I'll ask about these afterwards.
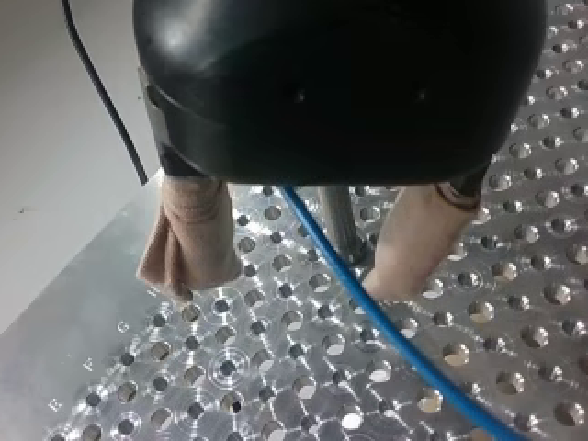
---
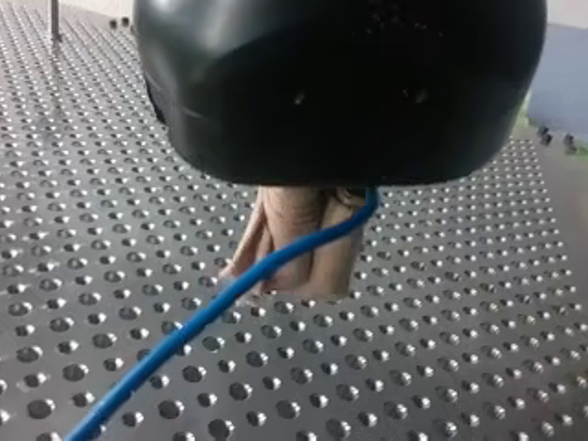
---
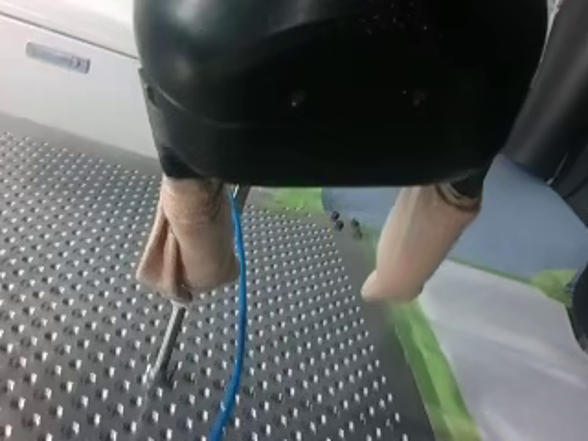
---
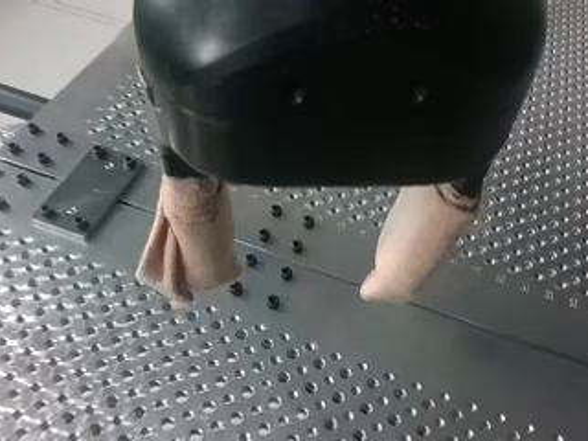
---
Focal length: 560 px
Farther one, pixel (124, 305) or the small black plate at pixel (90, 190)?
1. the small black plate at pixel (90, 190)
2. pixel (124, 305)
1
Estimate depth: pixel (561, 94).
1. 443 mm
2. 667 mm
2
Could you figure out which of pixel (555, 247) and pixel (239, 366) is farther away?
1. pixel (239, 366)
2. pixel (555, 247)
2
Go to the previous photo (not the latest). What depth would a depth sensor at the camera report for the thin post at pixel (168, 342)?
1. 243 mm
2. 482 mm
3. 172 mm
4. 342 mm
4
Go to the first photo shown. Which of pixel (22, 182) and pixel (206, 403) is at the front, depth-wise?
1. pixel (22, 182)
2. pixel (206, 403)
2
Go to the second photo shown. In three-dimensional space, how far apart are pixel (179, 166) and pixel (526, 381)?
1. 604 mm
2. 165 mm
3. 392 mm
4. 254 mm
4
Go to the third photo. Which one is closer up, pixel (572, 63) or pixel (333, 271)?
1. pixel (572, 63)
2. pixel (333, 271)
2
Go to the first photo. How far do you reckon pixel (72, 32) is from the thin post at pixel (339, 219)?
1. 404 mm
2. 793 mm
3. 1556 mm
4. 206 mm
4
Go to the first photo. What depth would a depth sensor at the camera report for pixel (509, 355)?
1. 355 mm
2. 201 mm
2
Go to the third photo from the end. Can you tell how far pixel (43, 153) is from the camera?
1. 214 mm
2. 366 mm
2
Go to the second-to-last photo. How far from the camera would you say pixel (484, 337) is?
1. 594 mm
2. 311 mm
1
